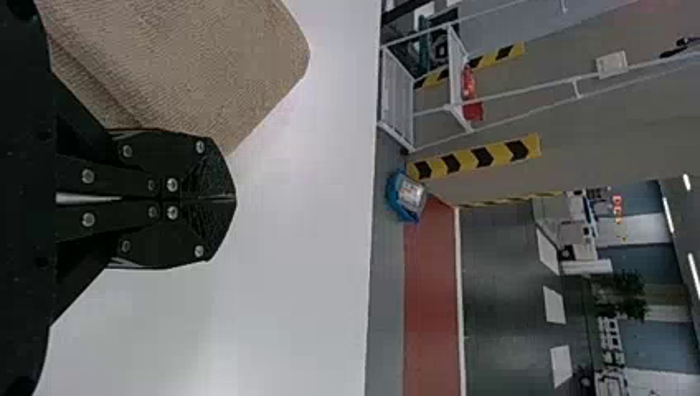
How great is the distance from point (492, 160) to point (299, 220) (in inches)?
74.99

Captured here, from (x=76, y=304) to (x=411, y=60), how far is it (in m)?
2.607

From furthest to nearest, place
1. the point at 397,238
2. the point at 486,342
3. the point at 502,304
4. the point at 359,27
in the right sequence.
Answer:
the point at 502,304 → the point at 486,342 → the point at 397,238 → the point at 359,27

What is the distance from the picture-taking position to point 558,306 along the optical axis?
21.623 feet

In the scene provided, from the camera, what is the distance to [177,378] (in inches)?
9.17

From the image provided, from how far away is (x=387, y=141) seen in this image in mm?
2227

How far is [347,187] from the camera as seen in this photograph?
0.409 metres

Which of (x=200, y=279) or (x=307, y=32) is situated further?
(x=307, y=32)

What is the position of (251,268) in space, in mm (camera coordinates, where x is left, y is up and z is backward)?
(84, -58, -292)

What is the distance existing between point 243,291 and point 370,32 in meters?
0.399

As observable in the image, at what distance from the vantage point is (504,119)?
2.013m

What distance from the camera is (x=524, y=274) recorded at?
483.5 centimetres

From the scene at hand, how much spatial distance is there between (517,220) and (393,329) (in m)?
3.596

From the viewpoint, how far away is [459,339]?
276.6cm

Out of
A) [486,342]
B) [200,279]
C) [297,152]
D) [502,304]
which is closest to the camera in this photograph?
[200,279]

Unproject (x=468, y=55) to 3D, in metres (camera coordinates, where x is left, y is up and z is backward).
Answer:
(-0.690, 0.866, -2.185)

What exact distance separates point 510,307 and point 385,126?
300.9 cm

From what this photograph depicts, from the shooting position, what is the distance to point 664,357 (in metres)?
10.057

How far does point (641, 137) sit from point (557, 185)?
635mm

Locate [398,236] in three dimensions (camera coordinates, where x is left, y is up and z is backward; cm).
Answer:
(-27.2, -25.3, -225.5)

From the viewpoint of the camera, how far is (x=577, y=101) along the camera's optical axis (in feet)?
5.947

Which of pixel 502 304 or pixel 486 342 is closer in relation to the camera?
pixel 486 342

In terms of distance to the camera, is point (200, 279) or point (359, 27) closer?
point (200, 279)
